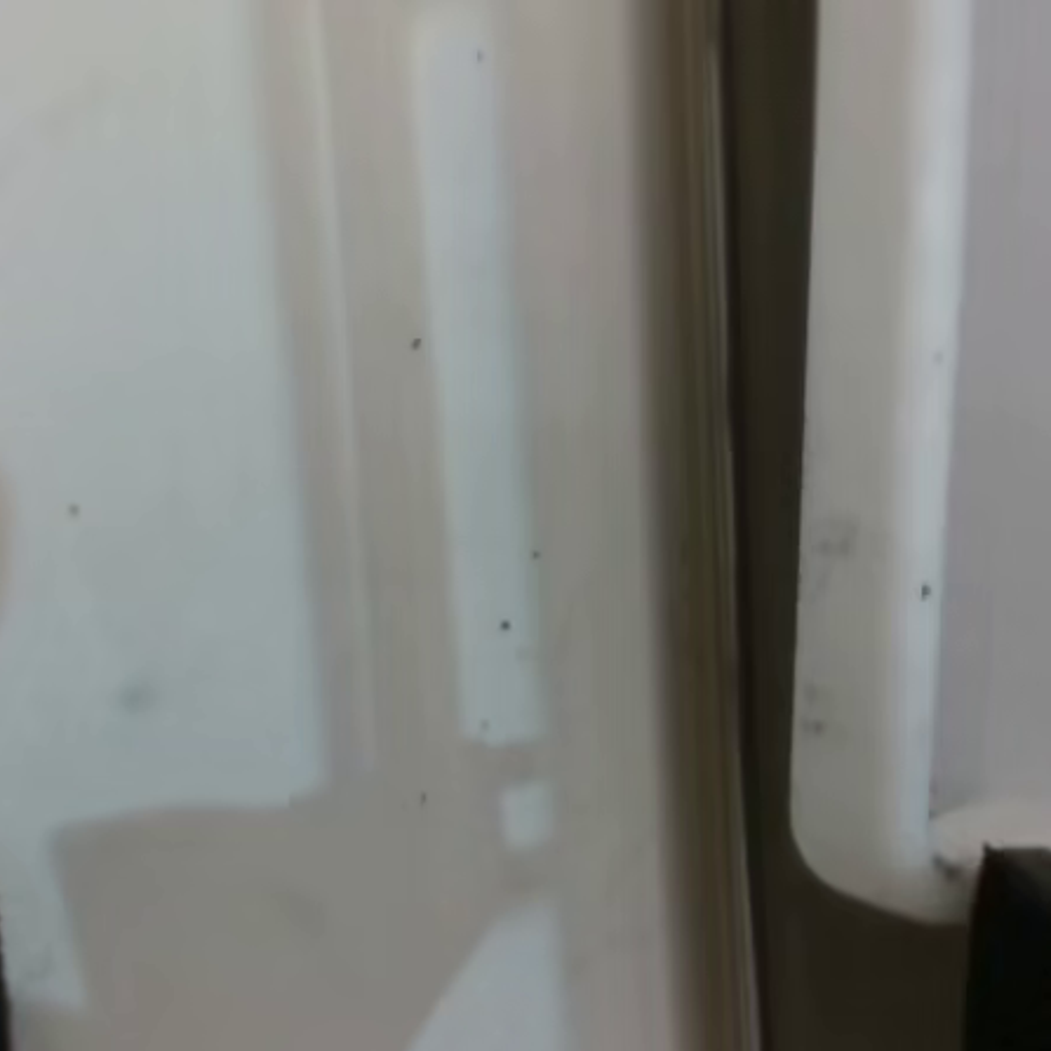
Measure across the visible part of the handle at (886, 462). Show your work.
Actual size ≈ 1.2 cm
Edges: (802, 462), (948, 462)
Size in the image = 948 − 802 = 146 px
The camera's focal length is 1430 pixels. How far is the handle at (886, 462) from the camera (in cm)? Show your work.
Depth = focal length × actual size / size in the image = 1430 × 1.2 / 146 = 11.8 cm
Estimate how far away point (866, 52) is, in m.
0.11
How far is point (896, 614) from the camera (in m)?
0.12
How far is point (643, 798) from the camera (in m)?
0.19
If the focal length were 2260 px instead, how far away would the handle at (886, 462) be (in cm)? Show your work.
Depth = focal length × actual size / size in the image = 2260 × 1.2 / 146 = 18.6 cm
